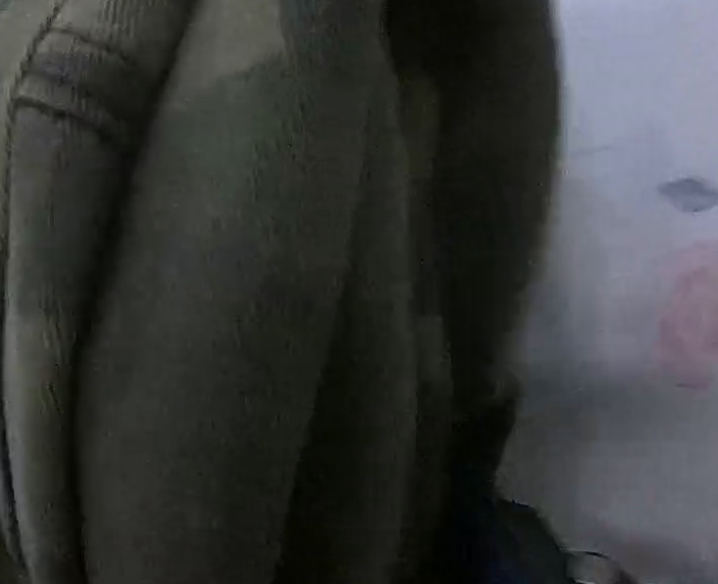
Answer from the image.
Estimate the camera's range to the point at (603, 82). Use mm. 106 millimetres
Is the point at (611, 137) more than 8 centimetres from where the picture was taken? Yep
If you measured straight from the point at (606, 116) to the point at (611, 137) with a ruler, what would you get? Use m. 0.004 metres
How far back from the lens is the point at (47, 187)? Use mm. 60 millimetres
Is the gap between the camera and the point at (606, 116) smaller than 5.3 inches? Yep
